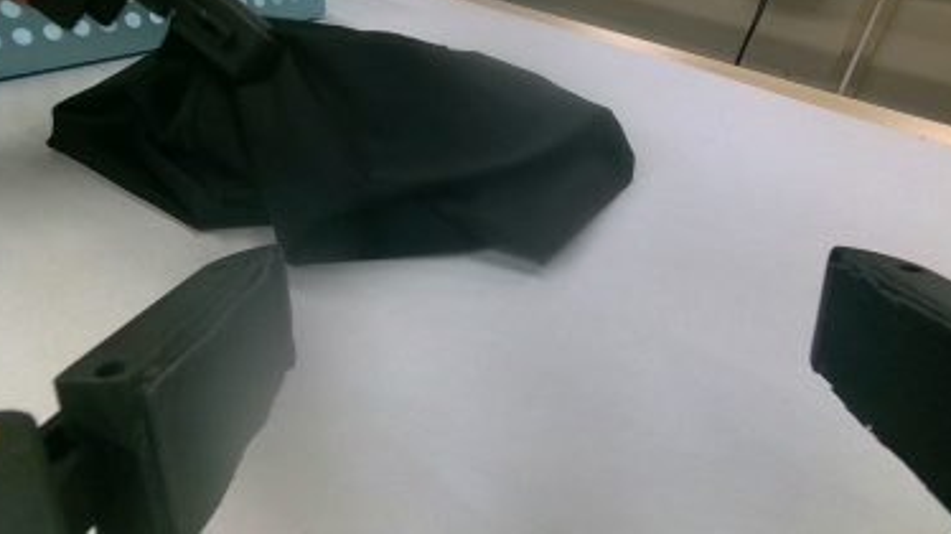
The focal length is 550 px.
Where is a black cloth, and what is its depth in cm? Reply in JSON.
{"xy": [400, 148], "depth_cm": 24.2}
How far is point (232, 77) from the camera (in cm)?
24.1
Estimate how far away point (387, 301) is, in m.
0.203
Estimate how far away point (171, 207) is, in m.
0.238
